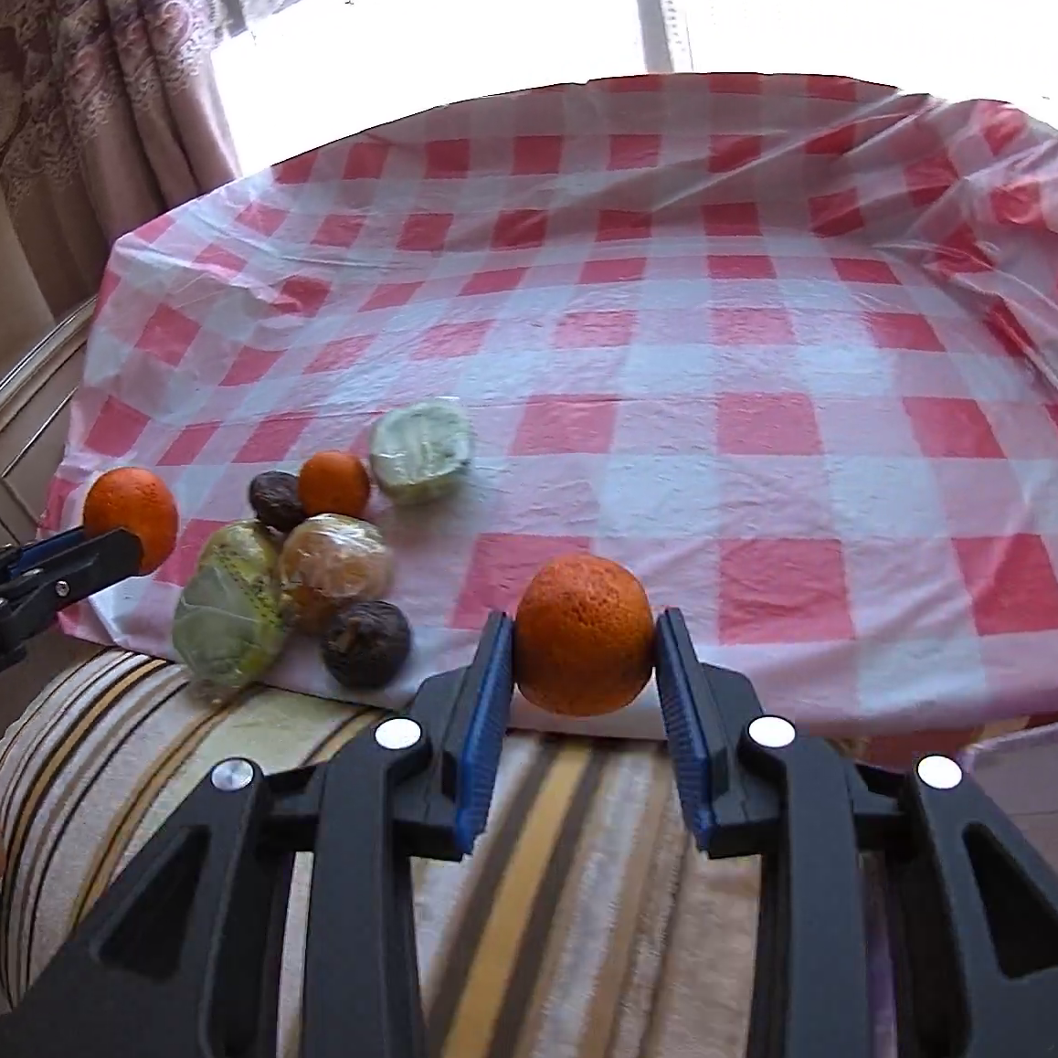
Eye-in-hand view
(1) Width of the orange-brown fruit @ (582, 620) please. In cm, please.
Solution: Approximately 2.9 centimeters.
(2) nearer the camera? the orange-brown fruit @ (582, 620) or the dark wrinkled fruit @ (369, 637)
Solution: The orange-brown fruit is closer to the camera.
